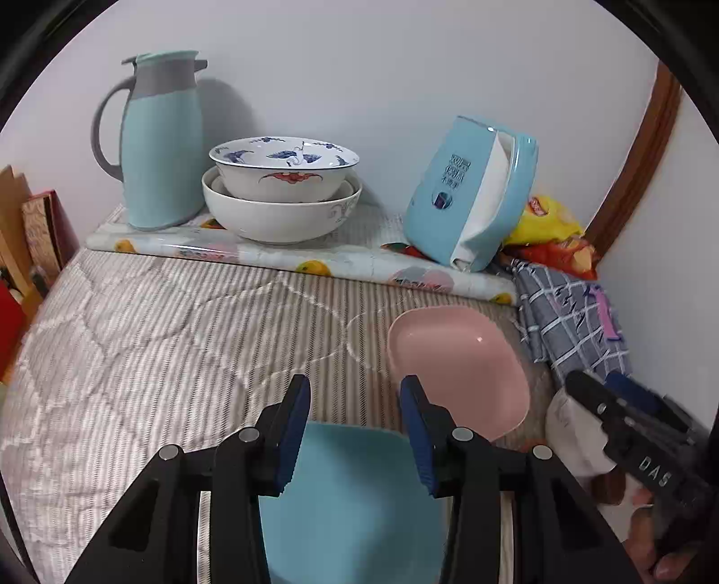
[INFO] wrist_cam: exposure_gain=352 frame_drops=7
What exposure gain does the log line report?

An exposure gain of 352.

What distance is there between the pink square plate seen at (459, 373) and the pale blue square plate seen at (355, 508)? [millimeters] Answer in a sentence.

The Euclidean distance from the pink square plate seen at (459, 373) to the pale blue square plate seen at (355, 508) measures 167 mm.

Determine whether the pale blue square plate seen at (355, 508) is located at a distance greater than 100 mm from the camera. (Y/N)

Y

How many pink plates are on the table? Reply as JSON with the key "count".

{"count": 1}

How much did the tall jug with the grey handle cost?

I can't tell the jug's price from a photo.

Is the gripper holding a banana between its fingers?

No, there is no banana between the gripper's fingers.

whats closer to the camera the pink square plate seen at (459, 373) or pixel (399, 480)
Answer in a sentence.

Of the pink square plate seen at (459, 373) and pixel (399, 480), the one in front from the camera's view is pixel (399, 480).

